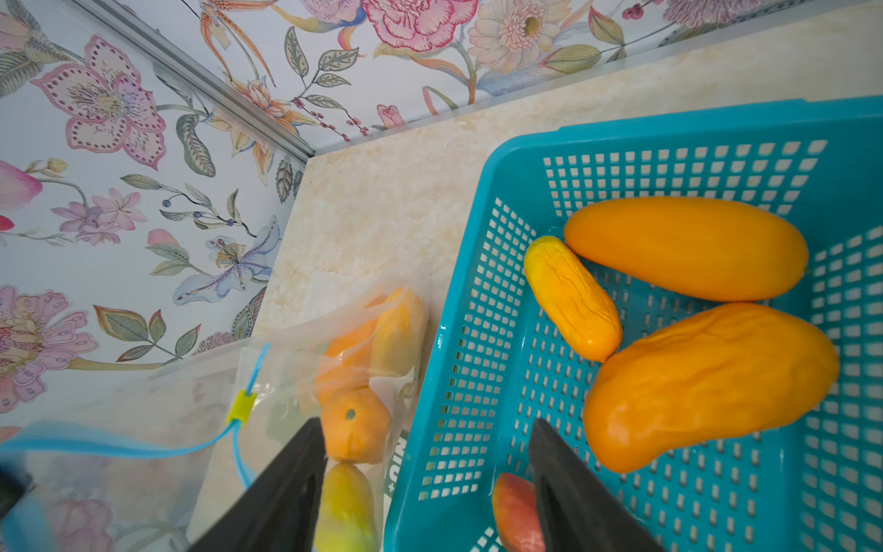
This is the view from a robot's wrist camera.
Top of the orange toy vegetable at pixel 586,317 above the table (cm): 6.0
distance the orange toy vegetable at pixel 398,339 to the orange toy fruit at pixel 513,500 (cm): 15.9
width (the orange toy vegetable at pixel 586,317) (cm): 4.7
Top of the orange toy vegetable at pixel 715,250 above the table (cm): 7.7
